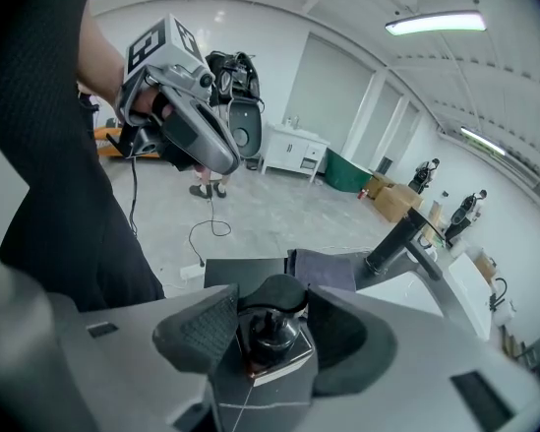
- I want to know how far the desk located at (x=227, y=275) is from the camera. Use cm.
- approximately 24.6 cm
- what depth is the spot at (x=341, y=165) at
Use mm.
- approximately 2522 mm
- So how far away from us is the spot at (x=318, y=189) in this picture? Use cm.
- approximately 250.6 cm
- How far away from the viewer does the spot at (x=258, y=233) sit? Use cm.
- approximately 137.2 cm
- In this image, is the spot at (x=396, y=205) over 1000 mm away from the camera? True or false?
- true
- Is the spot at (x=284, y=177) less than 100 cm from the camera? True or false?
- false
